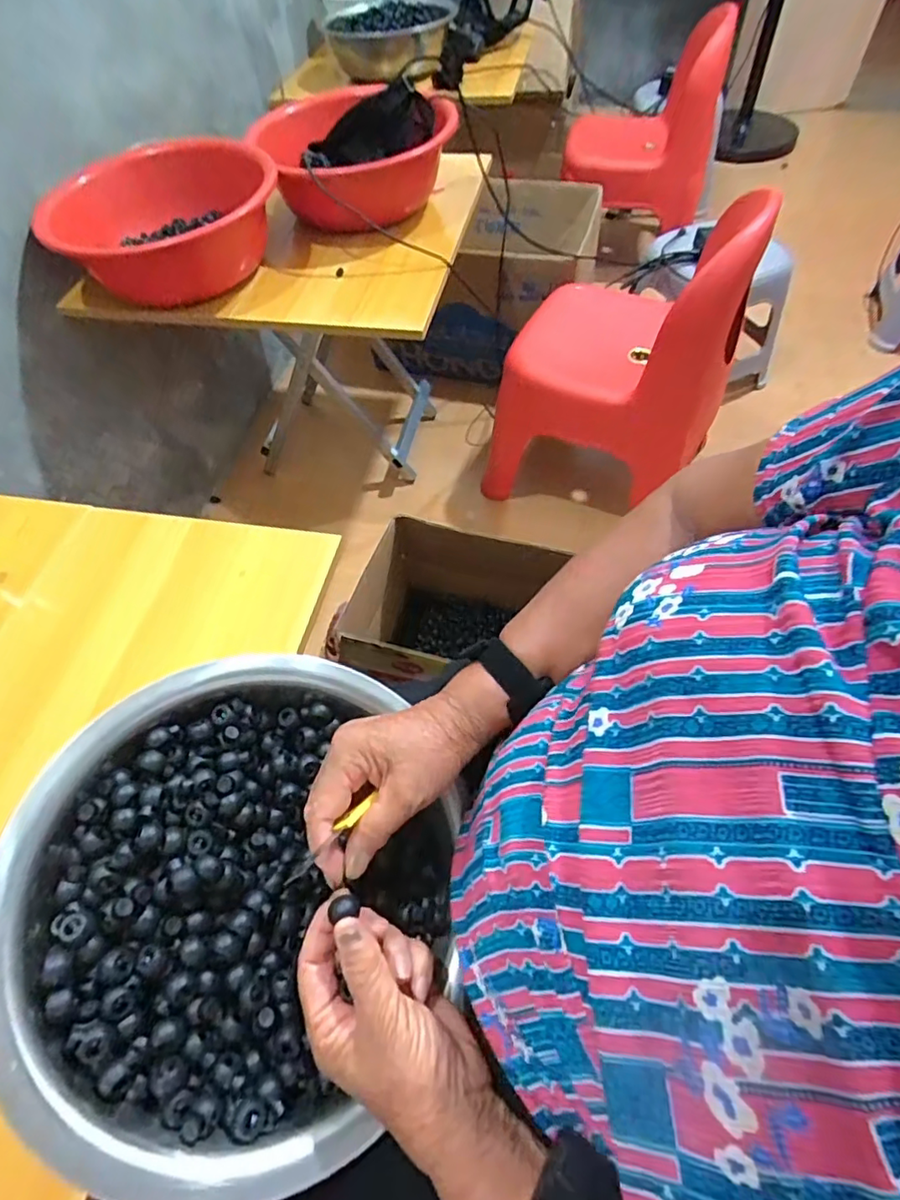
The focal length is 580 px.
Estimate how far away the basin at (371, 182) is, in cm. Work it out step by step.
Endpoints: (247, 132), (456, 132)
True size ≈ 35.8 cm
Apparent size = 456 − 247 = 209 px
Distance from the camera = focal length × true size ÷ apparent size = 580 × 35.8 ÷ 209 = 99.3 cm
